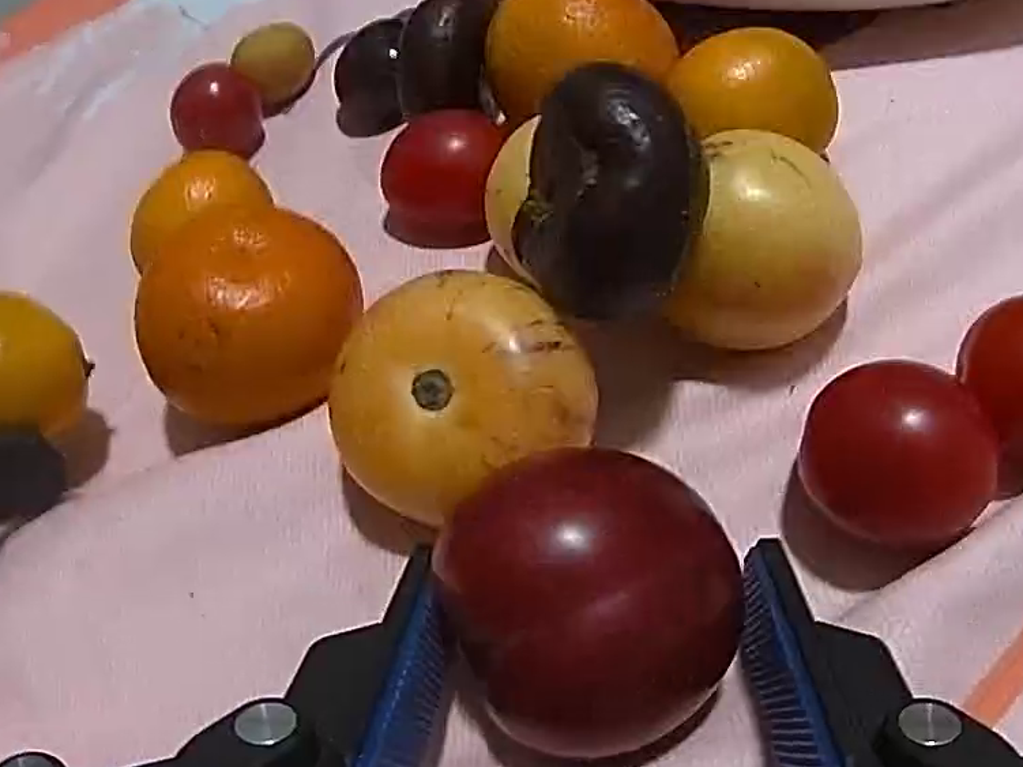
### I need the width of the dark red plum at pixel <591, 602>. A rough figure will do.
4 cm.

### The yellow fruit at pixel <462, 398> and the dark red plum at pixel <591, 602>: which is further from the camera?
The yellow fruit.

